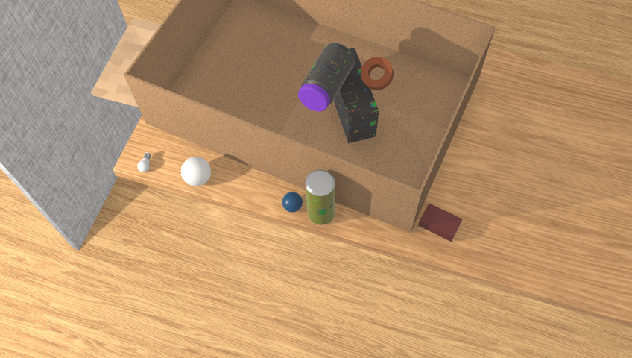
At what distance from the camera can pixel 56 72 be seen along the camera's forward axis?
5.348 ft

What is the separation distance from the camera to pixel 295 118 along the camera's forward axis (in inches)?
55.24

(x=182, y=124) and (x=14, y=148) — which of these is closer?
(x=182, y=124)

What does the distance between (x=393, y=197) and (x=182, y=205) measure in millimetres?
1023

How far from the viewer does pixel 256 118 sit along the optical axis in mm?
1406

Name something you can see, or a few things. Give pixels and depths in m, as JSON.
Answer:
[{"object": "can", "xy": [320, 197], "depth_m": 1.179}]

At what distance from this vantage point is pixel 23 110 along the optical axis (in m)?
1.545

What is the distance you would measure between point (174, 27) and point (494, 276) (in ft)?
2.622

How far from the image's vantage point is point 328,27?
1.517m

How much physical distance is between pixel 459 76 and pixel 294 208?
1.573 feet

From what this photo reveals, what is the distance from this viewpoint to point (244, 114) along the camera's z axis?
1.411 metres

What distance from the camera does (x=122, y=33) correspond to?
1.887 meters

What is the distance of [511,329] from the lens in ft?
6.066

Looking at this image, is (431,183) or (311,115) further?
(311,115)

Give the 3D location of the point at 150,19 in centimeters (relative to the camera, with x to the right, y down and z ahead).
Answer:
(-59.6, -57.7, 240.3)

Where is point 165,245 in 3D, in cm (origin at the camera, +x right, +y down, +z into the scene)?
(-45.1, 19.7, 198.9)

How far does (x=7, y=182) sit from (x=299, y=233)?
0.942 m
